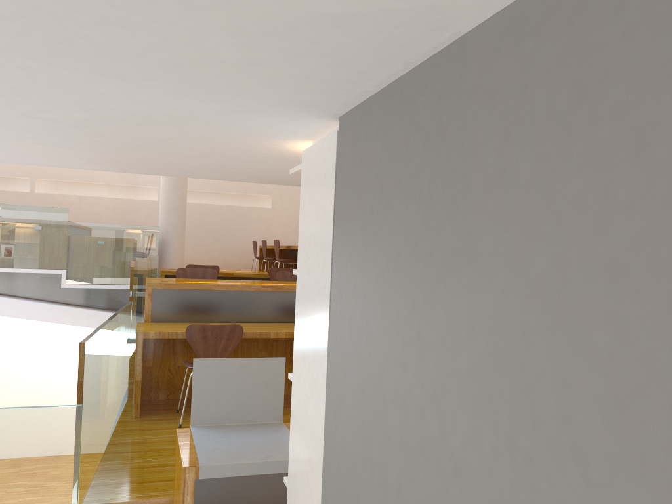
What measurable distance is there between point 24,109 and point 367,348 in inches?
42.8

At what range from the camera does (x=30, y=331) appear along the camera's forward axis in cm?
1056

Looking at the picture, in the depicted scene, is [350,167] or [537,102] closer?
[537,102]

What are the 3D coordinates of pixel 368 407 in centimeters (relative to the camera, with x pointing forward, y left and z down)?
(118, -7, 32)

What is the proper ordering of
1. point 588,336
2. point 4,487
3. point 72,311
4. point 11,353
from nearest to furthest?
point 588,336 → point 4,487 → point 72,311 → point 11,353

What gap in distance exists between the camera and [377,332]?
1151 millimetres

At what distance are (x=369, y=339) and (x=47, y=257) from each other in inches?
273

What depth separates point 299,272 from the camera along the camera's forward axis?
176 centimetres

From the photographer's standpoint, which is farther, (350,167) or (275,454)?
(275,454)

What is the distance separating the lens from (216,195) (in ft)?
38.3

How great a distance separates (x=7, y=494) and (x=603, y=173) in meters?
2.76

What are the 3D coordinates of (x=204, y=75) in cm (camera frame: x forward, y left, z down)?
(115, 26, -35)

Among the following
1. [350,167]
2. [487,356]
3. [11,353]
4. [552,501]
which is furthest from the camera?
[11,353]

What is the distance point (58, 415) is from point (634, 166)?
2612 mm

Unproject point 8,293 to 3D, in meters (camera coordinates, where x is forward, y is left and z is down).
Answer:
(7.17, 4.04, 0.51)

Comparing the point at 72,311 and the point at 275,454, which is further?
the point at 72,311

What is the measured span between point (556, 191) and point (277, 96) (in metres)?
0.77

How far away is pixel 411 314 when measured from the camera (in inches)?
39.8

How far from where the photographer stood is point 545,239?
2.23 feet

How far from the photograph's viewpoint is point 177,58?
3.44ft

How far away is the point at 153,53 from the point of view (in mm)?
1027

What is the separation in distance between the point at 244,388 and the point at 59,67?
2.05 m

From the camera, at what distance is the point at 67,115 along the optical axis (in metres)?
1.57
